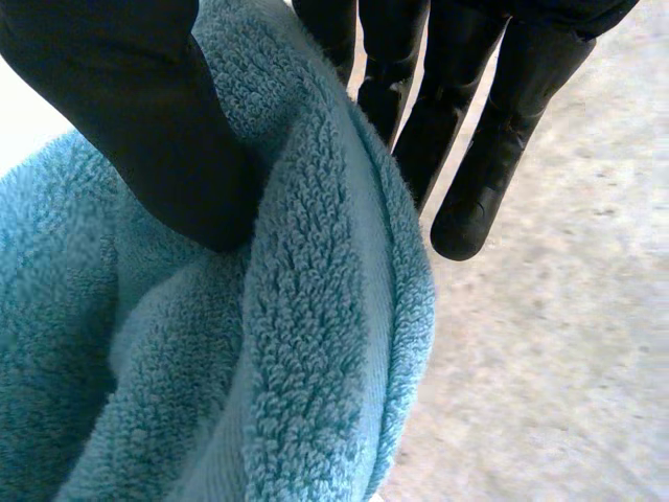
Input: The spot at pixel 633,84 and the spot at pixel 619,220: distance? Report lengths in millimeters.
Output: 214
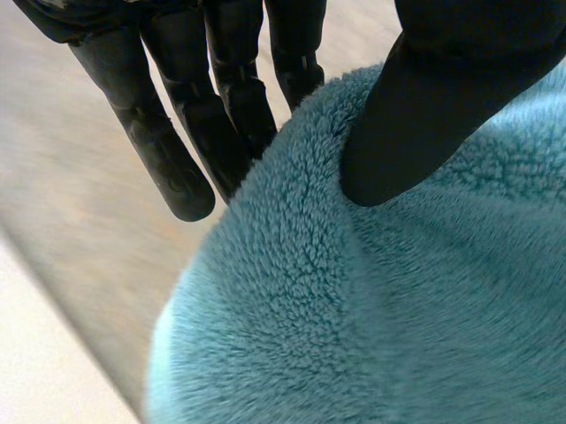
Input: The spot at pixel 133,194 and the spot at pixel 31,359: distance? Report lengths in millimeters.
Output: 312
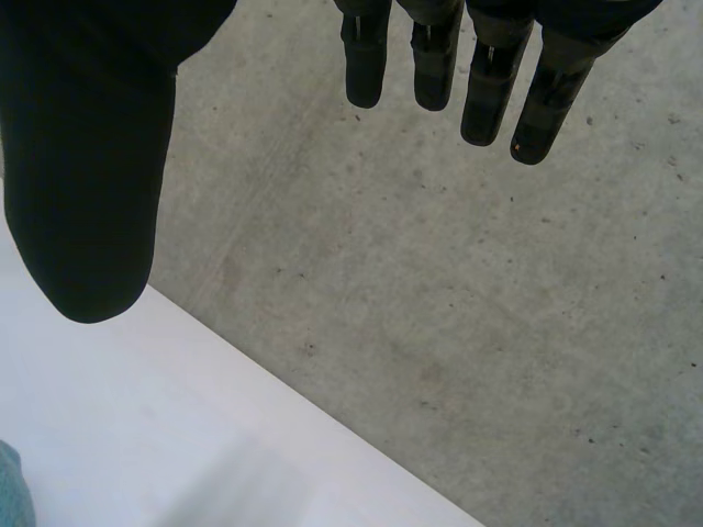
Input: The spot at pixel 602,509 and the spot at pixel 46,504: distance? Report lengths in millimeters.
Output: 721
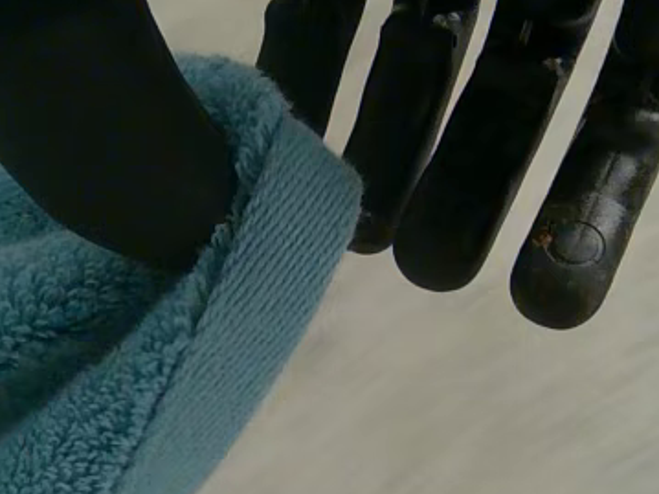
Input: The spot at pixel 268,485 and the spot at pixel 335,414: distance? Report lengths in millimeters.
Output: 77
